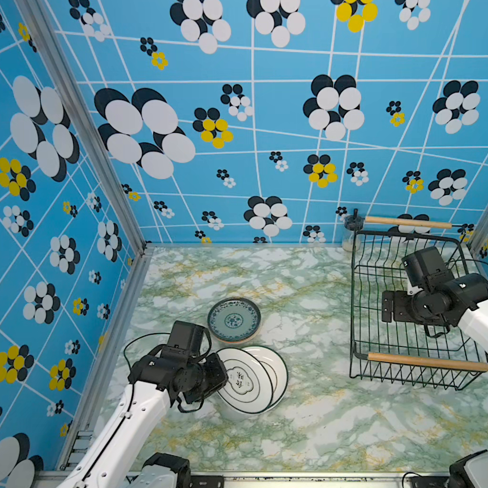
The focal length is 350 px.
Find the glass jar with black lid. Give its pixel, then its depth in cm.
(353, 223), 115.6 cm
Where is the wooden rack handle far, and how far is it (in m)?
(401, 221), 1.015 m
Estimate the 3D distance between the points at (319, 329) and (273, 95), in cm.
64.1
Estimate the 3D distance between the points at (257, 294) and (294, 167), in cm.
40.2
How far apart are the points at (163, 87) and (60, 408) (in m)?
0.83
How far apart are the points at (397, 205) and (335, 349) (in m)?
0.51
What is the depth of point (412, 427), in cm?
84.1
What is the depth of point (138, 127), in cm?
93.8
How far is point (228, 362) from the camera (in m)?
0.87
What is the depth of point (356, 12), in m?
0.75
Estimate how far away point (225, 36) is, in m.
0.79
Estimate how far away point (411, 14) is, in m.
0.76
